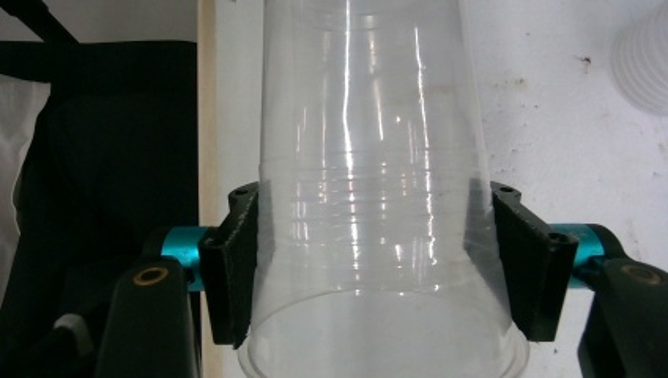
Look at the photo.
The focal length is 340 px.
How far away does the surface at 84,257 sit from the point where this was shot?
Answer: 0.339 metres from the camera.
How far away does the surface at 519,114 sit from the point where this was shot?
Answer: 0.229 metres from the camera.
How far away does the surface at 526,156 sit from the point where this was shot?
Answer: 0.224 metres from the camera.
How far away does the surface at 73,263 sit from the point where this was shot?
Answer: 0.334 metres from the camera.
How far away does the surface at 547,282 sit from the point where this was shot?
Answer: 0.074 metres from the camera.
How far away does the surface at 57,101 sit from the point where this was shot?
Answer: 0.382 metres from the camera.
